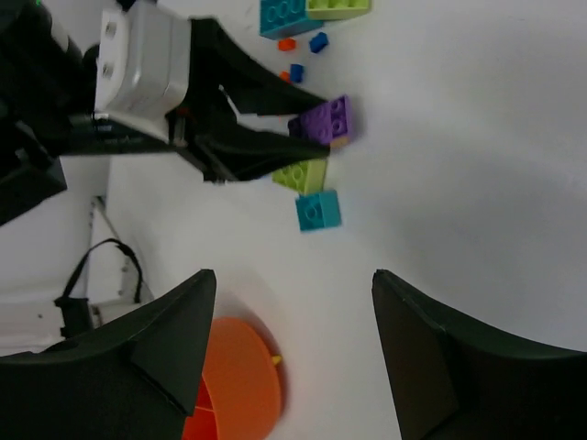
Compared with the lime-green lego at 303,178, does the square teal plastic brick at 284,17 have more room between it and the photo's top edge?
Answer:
no
Which of the square teal plastic brick at 284,17 or the lime-green lego at 303,178 survives longer if the picture is cropped upward from its bottom?
Answer:
the square teal plastic brick
